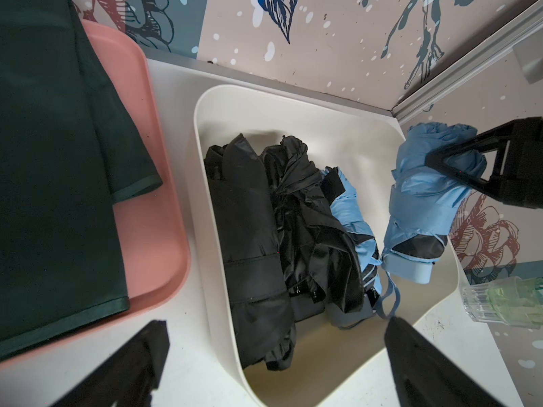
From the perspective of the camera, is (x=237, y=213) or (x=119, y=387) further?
(x=237, y=213)

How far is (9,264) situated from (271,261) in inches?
6.83

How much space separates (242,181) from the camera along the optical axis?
0.194 meters

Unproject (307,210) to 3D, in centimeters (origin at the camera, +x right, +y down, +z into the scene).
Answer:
(3.3, 0.6, 20.6)

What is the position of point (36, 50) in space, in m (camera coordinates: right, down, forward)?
(-0.195, -0.120, 0.193)

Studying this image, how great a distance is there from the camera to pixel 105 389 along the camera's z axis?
6.4 centimetres

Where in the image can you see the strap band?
(414, 211)

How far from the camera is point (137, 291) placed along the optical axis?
0.617 ft

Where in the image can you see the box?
(203, 148)

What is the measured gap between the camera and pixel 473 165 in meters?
0.224

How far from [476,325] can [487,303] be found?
67 millimetres

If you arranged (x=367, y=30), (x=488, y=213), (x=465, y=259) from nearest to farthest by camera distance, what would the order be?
(x=367, y=30) → (x=488, y=213) → (x=465, y=259)

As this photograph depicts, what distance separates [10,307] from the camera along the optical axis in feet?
0.484

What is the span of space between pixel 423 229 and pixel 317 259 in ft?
0.423

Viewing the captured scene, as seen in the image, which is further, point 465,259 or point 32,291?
point 465,259

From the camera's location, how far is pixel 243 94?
225mm

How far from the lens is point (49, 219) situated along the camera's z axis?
16.8 cm

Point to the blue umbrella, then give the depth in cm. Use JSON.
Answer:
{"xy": [420, 190], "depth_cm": 24.2}

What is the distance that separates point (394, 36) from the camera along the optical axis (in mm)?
435

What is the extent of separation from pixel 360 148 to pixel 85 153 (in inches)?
15.14
